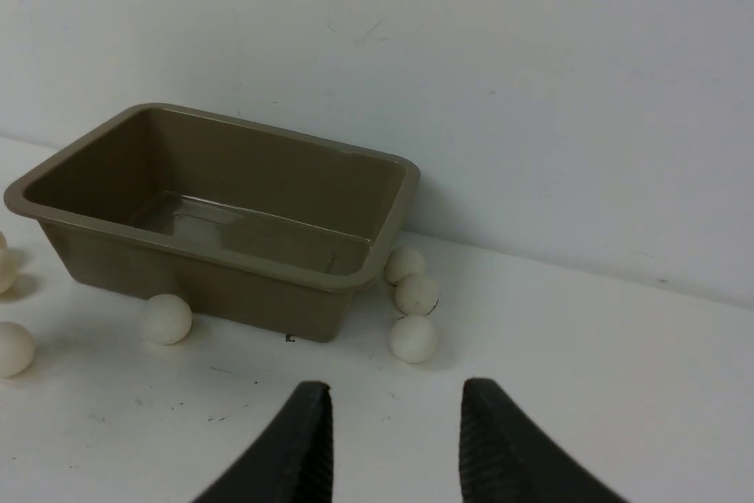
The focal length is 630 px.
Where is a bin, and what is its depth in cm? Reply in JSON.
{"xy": [196, 247], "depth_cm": 48.0}
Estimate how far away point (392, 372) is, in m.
0.52
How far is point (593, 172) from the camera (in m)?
0.62
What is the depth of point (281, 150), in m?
0.65
